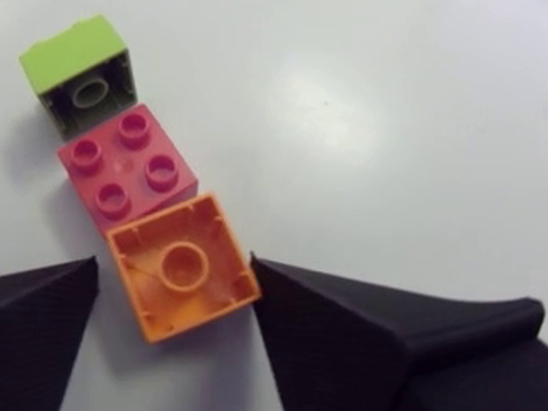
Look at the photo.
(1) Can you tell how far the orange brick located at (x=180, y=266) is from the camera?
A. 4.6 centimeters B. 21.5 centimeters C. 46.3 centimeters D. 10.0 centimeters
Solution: D
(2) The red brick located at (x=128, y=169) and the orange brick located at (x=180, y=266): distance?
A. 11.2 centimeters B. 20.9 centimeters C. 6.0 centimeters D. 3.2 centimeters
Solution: D
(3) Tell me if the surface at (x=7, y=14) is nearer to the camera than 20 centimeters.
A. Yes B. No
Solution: A
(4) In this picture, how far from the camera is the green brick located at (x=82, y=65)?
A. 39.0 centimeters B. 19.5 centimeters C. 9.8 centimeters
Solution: C
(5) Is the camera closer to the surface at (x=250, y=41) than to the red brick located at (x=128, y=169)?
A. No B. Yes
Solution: A
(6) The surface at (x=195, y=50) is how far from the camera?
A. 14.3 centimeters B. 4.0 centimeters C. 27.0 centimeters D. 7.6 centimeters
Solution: A
